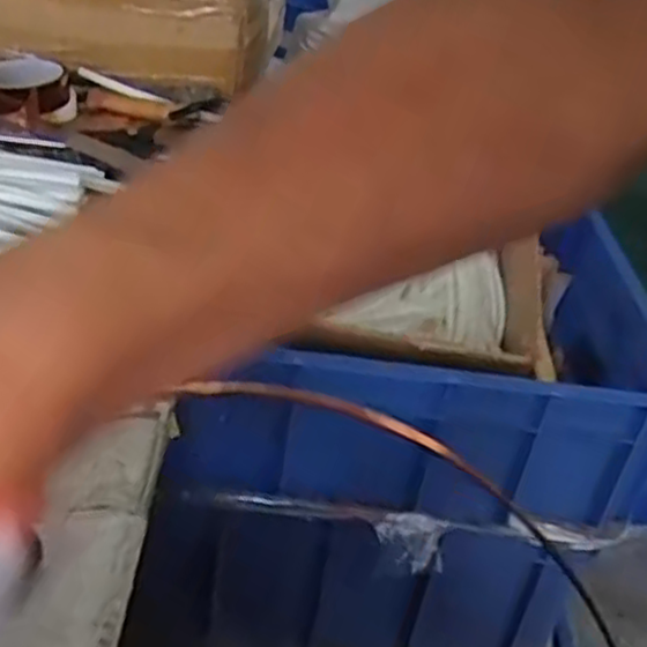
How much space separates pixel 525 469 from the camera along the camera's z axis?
0.820 meters

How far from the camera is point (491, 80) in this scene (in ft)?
0.618

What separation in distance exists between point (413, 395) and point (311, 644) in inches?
16.01

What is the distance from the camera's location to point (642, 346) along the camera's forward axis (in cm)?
105.8

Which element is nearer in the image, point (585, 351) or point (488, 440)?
point (488, 440)

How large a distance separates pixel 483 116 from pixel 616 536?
790mm

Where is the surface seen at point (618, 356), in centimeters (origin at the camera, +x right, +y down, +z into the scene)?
(37.9, 4.1, 106.7)

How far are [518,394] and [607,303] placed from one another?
0.345 metres

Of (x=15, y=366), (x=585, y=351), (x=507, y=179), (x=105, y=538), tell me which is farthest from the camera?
(x=585, y=351)

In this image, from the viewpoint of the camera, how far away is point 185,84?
981 mm

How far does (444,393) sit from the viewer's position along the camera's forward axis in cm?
75.3

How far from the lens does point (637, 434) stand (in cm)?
78.7

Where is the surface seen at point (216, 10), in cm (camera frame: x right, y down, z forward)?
(-12.9, -37.6, 96.3)

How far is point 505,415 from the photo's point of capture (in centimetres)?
77.2

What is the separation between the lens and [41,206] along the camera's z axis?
0.689 metres

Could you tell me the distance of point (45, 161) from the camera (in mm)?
747

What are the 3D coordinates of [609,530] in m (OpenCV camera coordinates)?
(0.295, 0.212, 0.875)

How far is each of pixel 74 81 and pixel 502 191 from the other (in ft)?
2.833

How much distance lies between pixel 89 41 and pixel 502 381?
2.137ft

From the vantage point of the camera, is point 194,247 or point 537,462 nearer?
point 194,247

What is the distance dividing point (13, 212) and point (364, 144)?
572mm

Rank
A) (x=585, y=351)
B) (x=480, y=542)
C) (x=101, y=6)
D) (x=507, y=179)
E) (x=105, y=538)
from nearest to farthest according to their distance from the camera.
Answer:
(x=507, y=179) → (x=105, y=538) → (x=480, y=542) → (x=101, y=6) → (x=585, y=351)
